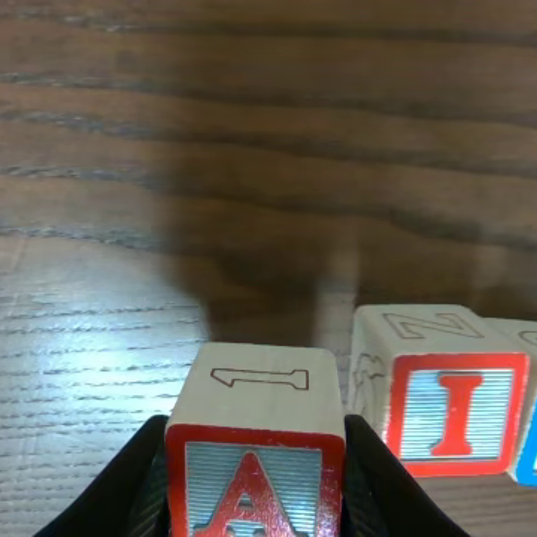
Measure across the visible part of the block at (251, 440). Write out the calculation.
Physical span ≈ 2.9 cm
Edges: (166, 440), (343, 440)
Apparent span = 343 - 166 = 177 px
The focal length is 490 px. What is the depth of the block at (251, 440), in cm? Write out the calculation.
Distance = focal length * physical span / apparent span = 490 * 2.9 / 177 = 8.0 cm
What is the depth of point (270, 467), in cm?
7.9
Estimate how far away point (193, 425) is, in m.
0.078
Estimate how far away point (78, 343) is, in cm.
12.5
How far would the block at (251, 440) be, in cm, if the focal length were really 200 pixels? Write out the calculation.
Distance = focal length * physical span / apparent span = 200 * 2.9 / 177 = 3.3 cm
